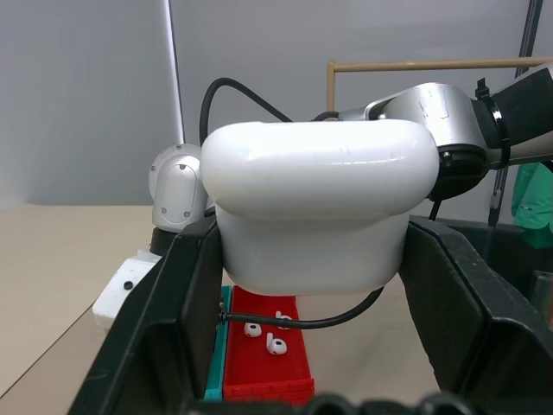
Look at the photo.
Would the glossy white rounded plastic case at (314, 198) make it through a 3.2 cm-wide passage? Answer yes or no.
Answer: no
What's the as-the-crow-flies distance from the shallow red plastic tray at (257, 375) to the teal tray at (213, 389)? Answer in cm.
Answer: roughly 3.8 cm
